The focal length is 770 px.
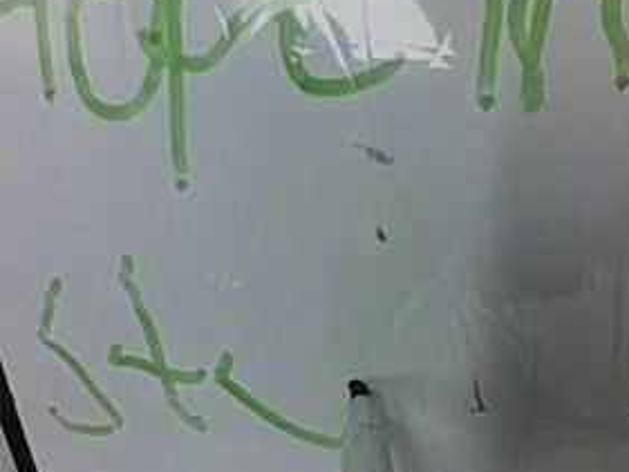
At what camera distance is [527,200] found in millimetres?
119

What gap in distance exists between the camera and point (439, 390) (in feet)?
0.44

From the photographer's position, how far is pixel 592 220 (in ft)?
0.38

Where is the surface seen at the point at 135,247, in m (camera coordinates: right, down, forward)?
(-0.033, 0.002, 0.140)

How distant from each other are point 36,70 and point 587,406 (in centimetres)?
11.6

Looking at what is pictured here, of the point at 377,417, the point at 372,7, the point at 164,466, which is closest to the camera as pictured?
the point at 372,7

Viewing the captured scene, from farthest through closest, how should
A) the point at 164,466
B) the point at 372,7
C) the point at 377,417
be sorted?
the point at 164,466, the point at 377,417, the point at 372,7

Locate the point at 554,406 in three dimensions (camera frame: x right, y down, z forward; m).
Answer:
(0.043, 0.030, 0.131)

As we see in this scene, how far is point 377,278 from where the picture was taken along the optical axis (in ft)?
0.43

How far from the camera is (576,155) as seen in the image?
0.11 metres

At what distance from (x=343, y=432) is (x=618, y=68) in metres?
0.08

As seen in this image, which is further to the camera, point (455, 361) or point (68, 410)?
point (68, 410)

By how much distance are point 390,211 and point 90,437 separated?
0.09 m

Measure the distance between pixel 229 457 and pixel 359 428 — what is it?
3.6cm

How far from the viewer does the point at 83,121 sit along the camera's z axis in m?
0.13

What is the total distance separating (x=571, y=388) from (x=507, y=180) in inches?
1.58

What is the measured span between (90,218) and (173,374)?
0.114ft

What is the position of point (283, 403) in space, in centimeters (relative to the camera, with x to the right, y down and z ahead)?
(-0.6, 3.2, 14.4)

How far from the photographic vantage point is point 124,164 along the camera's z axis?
135 mm

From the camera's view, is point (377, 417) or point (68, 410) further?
point (68, 410)

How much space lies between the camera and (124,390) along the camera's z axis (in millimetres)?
153

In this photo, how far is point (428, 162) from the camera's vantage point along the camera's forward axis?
121 millimetres

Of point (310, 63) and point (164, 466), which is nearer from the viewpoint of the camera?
point (310, 63)
